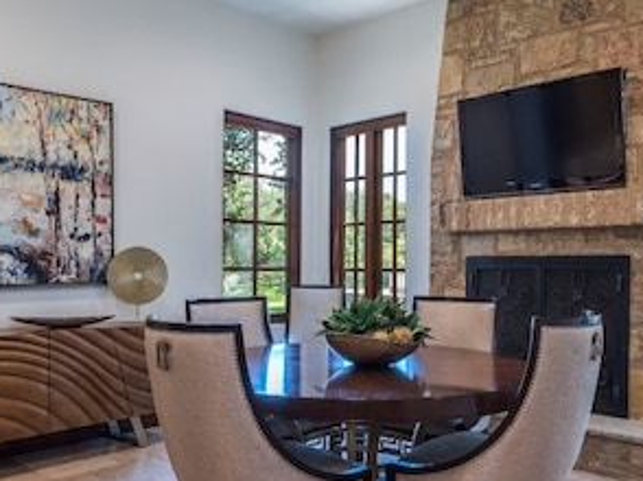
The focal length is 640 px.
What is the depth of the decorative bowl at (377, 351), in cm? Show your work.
Opposite edges: (325, 338), (417, 348)
Physical size ≈ 34.2 cm
Apparent size = √((417 - 325)² + (348 - 338)²) = 93 px
Distance = focal length × physical size / apparent size = 640 × 34.2 / 93 = 235.4 cm
